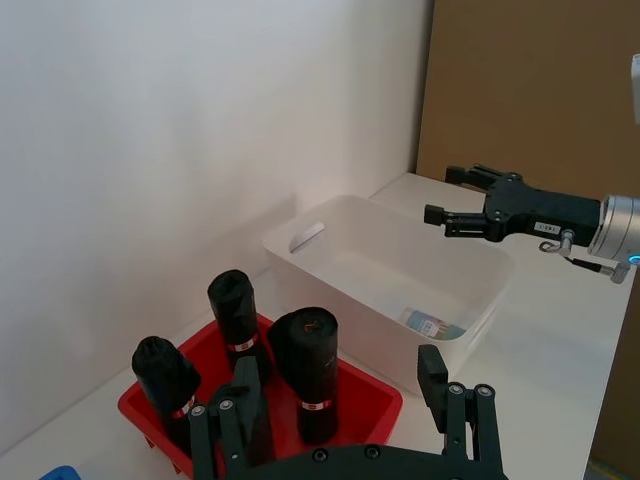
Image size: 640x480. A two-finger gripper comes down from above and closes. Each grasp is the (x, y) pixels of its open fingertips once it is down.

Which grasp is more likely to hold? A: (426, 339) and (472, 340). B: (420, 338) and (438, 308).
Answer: B

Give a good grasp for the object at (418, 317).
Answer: [[430, 337], [439, 316]]

